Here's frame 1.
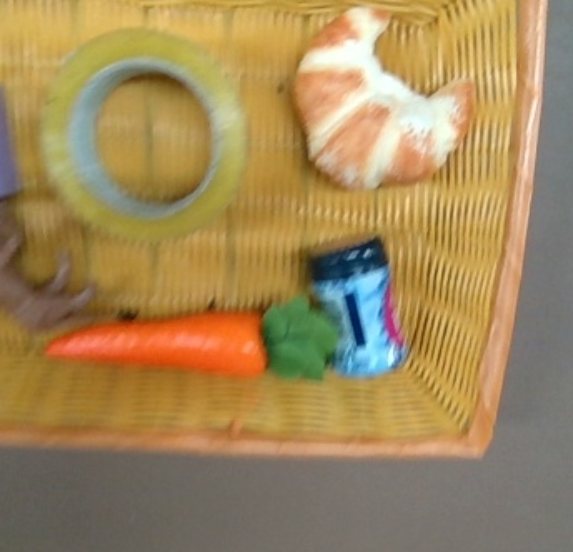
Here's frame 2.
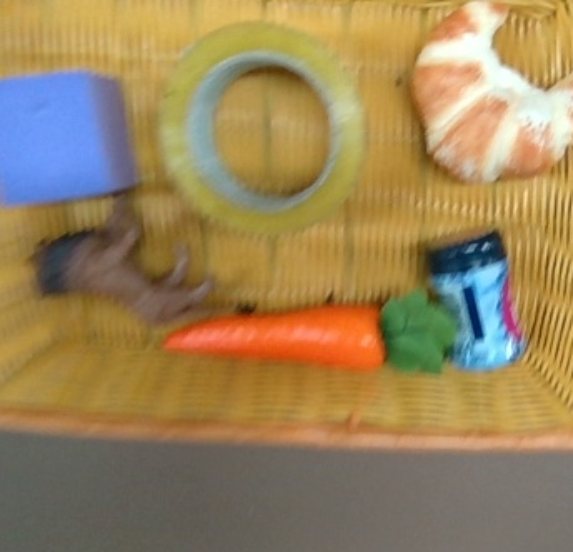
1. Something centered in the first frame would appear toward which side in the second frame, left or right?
right
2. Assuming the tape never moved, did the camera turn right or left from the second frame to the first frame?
right
